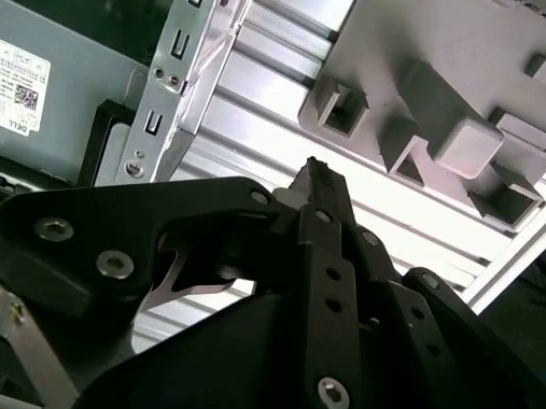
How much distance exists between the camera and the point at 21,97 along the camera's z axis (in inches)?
8.13

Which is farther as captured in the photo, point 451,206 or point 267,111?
point 451,206

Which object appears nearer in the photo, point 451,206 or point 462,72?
point 462,72

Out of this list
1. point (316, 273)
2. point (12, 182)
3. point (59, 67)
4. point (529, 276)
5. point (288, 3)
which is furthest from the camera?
point (529, 276)

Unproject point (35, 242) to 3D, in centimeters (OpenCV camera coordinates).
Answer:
(-4.0, 0.6, 7.3)

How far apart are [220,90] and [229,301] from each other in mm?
235

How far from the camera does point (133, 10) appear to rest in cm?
30.9

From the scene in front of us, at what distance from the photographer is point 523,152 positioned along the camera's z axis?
35.8cm

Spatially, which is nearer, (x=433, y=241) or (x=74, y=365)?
(x=74, y=365)

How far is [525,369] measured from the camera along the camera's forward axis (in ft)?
0.31

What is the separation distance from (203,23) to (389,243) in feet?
1.03

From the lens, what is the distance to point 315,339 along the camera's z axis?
0.236 feet

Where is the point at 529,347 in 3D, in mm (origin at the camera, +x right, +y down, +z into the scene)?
(990, 551, 1584)

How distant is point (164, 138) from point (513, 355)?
0.16 m

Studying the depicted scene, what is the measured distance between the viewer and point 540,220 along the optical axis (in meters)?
0.40

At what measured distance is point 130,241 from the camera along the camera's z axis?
82mm

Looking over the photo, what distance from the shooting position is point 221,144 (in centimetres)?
38.3

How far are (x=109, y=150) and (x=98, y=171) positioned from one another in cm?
1.4

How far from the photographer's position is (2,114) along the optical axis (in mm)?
211

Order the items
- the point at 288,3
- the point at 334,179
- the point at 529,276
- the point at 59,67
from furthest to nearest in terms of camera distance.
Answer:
the point at 529,276 → the point at 288,3 → the point at 59,67 → the point at 334,179

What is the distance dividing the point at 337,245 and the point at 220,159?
0.29 metres

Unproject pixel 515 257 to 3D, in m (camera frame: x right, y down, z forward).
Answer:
(0.248, 0.054, 0.423)

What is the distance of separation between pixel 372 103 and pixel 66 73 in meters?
0.23
